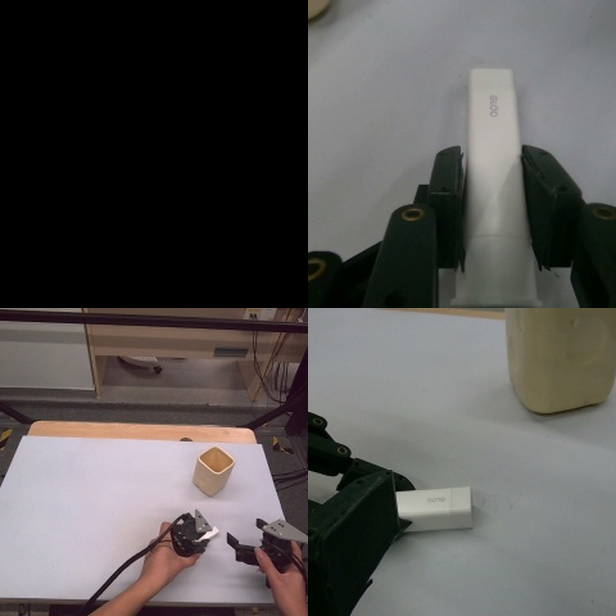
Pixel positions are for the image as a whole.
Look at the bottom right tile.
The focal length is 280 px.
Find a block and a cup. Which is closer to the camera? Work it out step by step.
Block: pixel (438, 507), depth ≈ 15.9 cm
Cup: pixel (565, 359), depth ≈ 20.6 cm
Comparison: 15.9 < 20.6
Closer: block
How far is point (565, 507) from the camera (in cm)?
17.7
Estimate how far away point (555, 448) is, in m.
0.22
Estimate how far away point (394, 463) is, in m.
0.22
